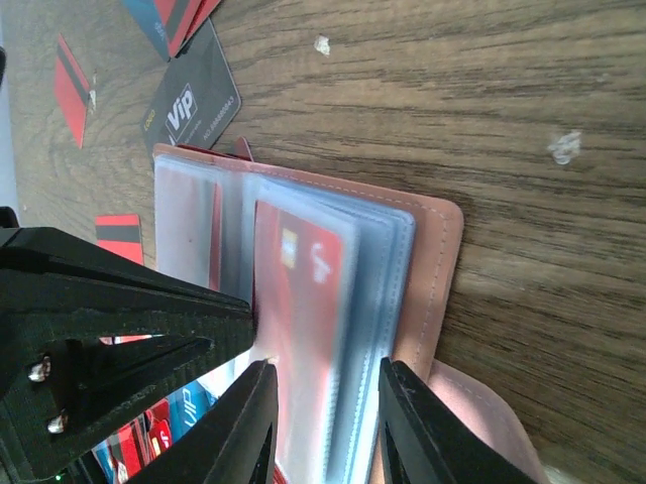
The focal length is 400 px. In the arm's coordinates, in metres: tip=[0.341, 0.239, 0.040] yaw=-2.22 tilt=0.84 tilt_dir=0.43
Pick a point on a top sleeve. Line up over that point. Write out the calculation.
Top sleeve: at (302, 291)
Going straight down, the gripper lands at: (355, 372)
Gap right in the picture: about -0.019 m
Gap up in the picture: about 0.018 m
Picture right, in the arm's axes = (cos(yaw), sin(yaw)) = (cos(-2.22), sin(-2.22)) = (-0.605, -0.797)
Picture up, in the arm's axes = (-sin(yaw), cos(yaw)) = (0.797, -0.605)
Move = gap right * picture right + gap up * picture up = -0.019 * (-0.605, -0.797) + 0.018 * (0.797, -0.605) = (0.026, 0.004) m
New position = tip + move = (0.341, 0.239) + (0.026, 0.004) = (0.367, 0.243) m
Length of the move = sqrt(0.026^2 + 0.004^2) = 0.026 m
Lined up before the move (within 0.02 m)? 0.026 >= 0.02, so no
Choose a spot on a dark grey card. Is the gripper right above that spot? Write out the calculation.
Dark grey card: at (191, 101)
Going straight down, the gripper lands at: (355, 372)
Gap right in the picture: about -0.107 m
Gap up in the picture: about 0.091 m
Picture right, in the arm's axes = (cos(yaw), sin(yaw)) = (cos(-2.22), sin(-2.22)) = (-0.605, -0.797)
Picture up, in the arm's axes = (-sin(yaw), cos(yaw)) = (0.797, -0.605)
Move = gap right * picture right + gap up * picture up = -0.107 * (-0.605, -0.797) + 0.091 * (0.797, -0.605) = (0.137, 0.030) m
New position = tip + move = (0.341, 0.239) + (0.137, 0.030) = (0.478, 0.269) m
Length of the move = sqrt(0.137^2 + 0.030^2) = 0.140 m
Lined up (within 0.02 m)? 0.140 >= 0.02, so no
